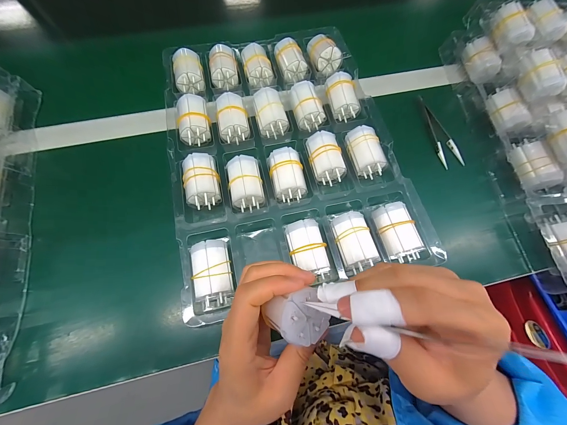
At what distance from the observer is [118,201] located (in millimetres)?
397

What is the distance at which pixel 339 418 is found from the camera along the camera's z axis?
0.711ft

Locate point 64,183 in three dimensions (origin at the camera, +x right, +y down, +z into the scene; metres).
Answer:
(-0.304, -0.041, 0.333)

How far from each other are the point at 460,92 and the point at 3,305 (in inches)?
25.93

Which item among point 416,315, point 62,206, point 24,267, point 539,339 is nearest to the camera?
point 416,315

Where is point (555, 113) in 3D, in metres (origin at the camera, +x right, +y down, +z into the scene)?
(0.333, -0.121, 0.294)

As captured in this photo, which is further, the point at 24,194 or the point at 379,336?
the point at 24,194

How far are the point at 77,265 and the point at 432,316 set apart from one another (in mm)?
415

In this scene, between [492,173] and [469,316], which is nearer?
[469,316]

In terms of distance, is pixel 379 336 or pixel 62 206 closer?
pixel 379 336

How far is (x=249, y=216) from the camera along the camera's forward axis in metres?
0.298

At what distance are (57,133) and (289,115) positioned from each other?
0.325 meters

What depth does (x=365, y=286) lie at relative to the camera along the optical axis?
14.1cm

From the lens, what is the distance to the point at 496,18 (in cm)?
35.2

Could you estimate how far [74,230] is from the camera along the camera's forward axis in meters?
0.334

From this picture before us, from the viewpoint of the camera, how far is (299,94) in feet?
1.070

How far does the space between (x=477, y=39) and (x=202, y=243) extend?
503 mm

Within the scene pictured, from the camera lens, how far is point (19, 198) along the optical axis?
290 mm

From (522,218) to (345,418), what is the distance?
32.3 cm

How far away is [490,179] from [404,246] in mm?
186

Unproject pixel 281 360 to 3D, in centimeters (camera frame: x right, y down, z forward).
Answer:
(-0.2, 10.9, 17.6)

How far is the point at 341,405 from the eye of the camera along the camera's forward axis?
0.232 meters

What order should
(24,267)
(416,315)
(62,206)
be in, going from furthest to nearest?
(62,206), (24,267), (416,315)
